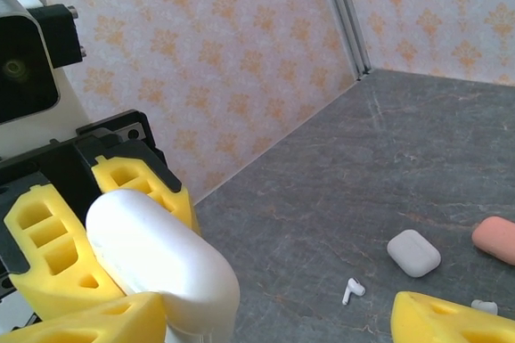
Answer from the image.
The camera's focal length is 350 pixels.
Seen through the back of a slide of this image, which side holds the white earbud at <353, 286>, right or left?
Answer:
left
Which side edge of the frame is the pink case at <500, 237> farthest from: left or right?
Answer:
left
